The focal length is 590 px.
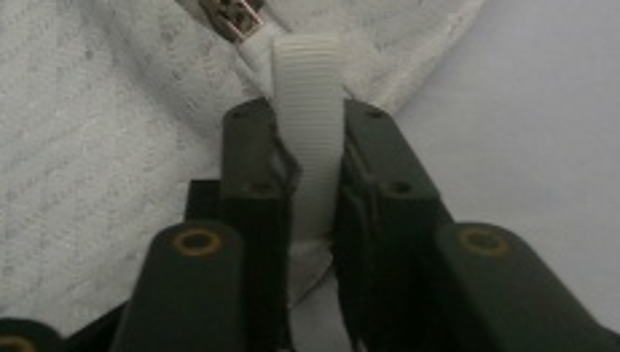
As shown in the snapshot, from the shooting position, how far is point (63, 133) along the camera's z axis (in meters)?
0.10

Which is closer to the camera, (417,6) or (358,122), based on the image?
(358,122)

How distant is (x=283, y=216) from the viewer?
7.7 centimetres

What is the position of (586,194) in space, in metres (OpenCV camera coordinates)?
(0.055, 0.003, 0.124)

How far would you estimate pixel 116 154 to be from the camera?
104 mm

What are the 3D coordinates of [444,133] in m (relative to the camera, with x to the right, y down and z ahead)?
(0.028, -0.009, 0.126)

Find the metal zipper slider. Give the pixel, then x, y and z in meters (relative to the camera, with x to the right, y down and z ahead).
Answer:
[232,14], at (-0.014, -0.029, 0.102)

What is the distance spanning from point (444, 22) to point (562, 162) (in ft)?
0.12

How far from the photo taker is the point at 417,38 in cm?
12.7

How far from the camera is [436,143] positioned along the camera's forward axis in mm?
125

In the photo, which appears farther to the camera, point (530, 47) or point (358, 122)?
point (530, 47)

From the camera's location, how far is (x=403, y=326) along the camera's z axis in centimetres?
7.8

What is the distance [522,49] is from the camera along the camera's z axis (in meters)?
0.13

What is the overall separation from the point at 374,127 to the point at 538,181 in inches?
1.91

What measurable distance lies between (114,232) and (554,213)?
86 millimetres

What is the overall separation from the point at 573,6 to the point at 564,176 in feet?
0.12

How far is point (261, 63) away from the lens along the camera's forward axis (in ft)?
0.33
